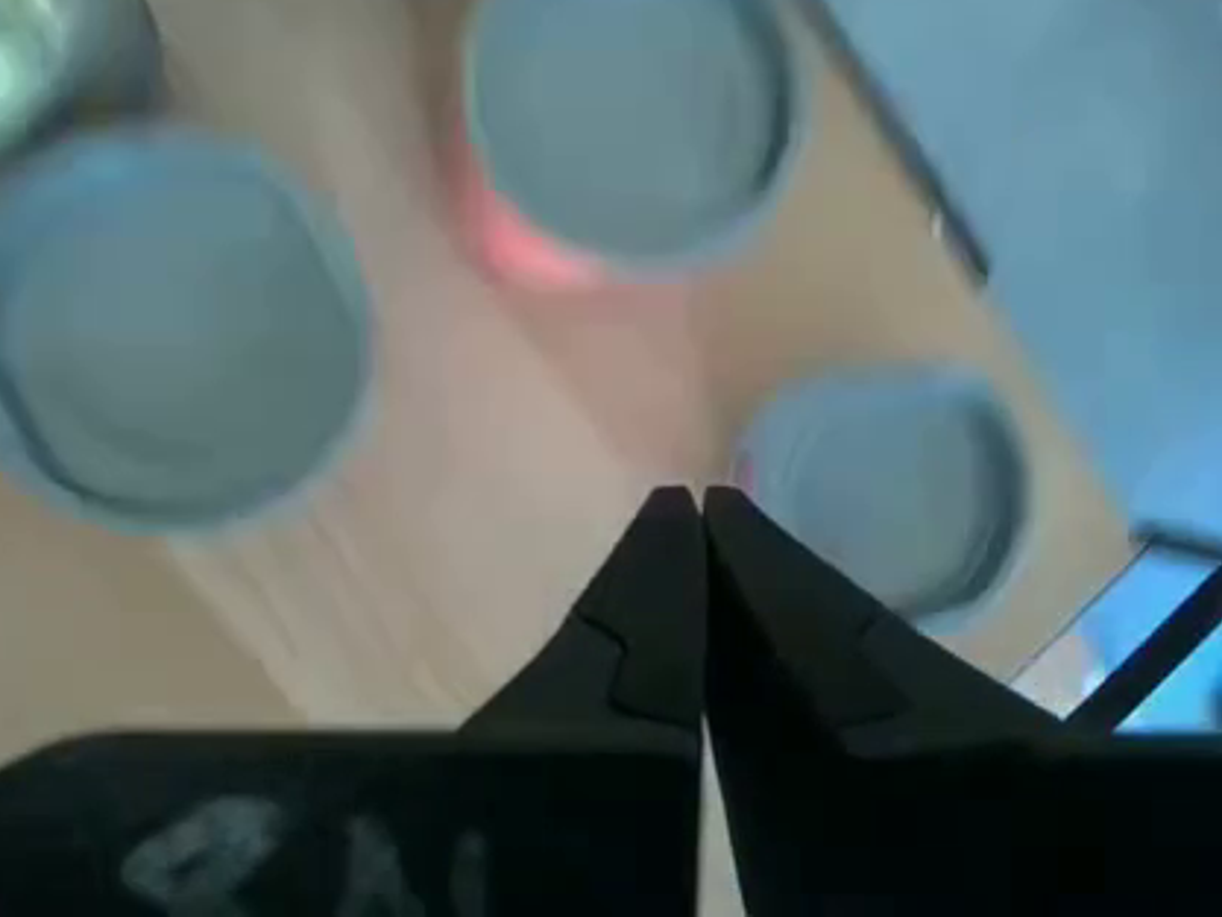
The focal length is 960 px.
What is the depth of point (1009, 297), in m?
1.393
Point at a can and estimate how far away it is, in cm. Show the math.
Pixel: (631, 115)
Endpoints: (464, 96), (801, 96)
Size in pixels = 801 − 464 = 337 px
True size ≈ 6.2 cm
Depth = focal length × true size / size in pixels = 960 × 6.2 / 337 = 17.7 cm
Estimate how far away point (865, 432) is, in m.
0.217
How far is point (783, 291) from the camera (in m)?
0.238
